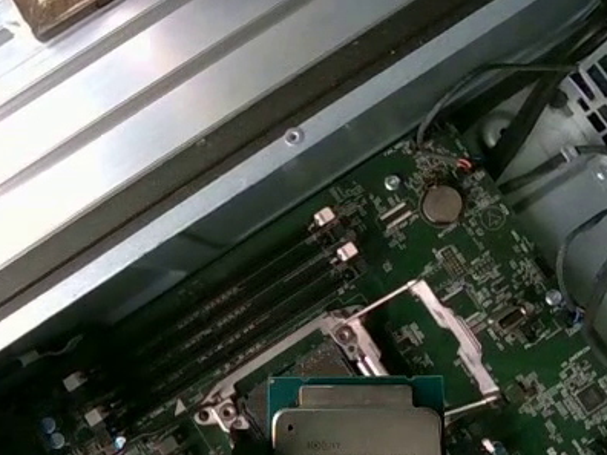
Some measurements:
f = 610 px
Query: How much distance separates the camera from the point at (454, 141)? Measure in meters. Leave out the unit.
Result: 0.315
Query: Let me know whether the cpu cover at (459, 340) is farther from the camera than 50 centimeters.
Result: no
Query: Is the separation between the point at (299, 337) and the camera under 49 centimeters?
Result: yes
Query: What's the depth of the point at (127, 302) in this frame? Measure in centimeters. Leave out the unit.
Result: 31.1
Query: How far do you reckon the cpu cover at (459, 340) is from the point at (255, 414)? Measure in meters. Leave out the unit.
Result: 0.110
